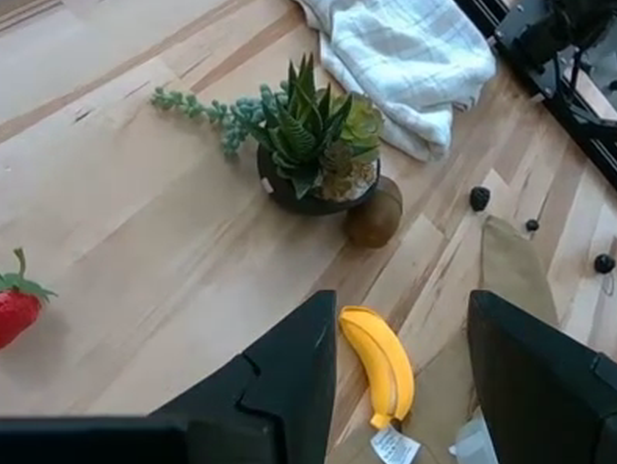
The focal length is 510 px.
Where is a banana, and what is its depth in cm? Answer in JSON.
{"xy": [373, 340], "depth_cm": 40.5}
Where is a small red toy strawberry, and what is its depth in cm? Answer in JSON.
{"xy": [11, 297], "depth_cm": 28.1}
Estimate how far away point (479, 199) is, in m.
0.571
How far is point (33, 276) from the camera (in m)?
0.311
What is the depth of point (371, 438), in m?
0.399
